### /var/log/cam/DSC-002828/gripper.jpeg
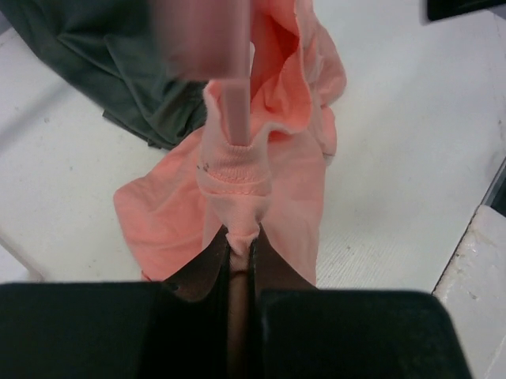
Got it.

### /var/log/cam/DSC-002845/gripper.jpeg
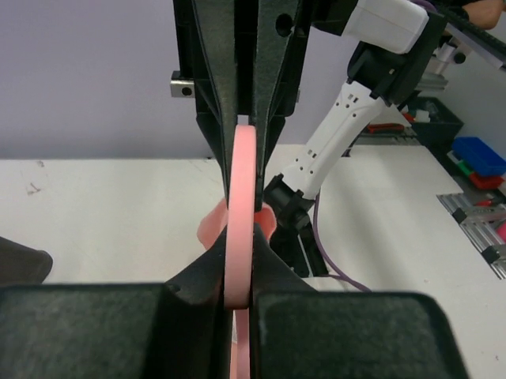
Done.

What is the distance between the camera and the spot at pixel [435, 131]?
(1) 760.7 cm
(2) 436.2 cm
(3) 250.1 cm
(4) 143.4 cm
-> (3) 250.1 cm
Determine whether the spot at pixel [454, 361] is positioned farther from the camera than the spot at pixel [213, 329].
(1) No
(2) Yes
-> (1) No
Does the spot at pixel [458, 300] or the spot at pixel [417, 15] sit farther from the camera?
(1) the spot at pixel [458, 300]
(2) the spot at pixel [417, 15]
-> (1) the spot at pixel [458, 300]
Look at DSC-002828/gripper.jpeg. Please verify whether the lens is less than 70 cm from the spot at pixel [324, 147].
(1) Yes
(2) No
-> (1) Yes
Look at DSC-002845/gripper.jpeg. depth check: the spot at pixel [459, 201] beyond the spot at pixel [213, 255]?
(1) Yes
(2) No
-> (1) Yes
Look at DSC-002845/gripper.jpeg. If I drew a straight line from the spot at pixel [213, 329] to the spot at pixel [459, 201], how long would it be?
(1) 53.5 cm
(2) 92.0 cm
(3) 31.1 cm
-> (2) 92.0 cm
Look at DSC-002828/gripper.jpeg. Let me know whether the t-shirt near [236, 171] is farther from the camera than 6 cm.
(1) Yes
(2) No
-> (1) Yes
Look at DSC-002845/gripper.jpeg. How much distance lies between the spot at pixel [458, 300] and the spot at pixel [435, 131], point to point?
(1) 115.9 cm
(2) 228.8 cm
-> (2) 228.8 cm
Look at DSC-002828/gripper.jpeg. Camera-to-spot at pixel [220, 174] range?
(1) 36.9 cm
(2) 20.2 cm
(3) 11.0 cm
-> (3) 11.0 cm
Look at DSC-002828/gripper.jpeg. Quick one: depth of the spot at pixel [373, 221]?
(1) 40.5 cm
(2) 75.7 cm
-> (1) 40.5 cm
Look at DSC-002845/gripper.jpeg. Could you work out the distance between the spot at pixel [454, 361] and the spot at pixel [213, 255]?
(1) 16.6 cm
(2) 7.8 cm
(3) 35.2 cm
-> (2) 7.8 cm
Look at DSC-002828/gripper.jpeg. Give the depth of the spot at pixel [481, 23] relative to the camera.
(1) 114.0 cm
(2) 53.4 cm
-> (2) 53.4 cm
